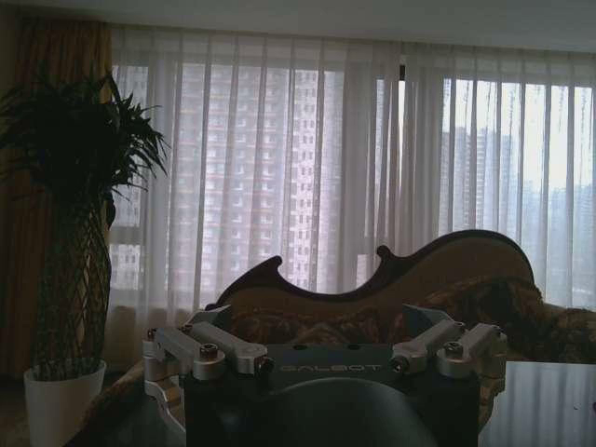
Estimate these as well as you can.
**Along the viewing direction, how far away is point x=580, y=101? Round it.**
Estimated at 260 centimeters.

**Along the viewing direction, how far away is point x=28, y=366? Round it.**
Estimated at 219 centimeters.

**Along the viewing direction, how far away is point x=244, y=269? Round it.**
Estimated at 244 centimeters.

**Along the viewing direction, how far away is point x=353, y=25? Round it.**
Estimated at 220 centimeters.

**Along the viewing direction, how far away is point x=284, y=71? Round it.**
Estimated at 250 centimeters.

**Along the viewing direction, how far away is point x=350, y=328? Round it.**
Estimated at 165 centimeters.

